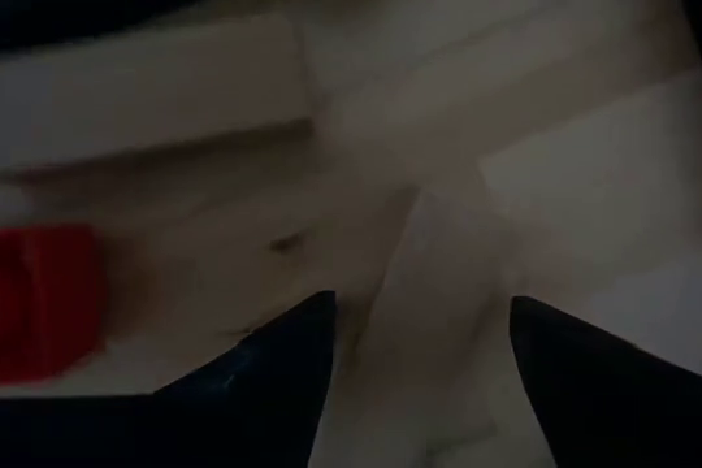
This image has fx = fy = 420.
1. To approach the red brick seen at 27,302 from its side facing toward the gripper, should you come in from the left or right, in the camera's view?
(1) left
(2) right
(2) right
2. To shift the view from the pale wooden block seen at 443,278 toward the red brick seen at 27,302, should the camera pan right or left?
(1) right
(2) left
(2) left
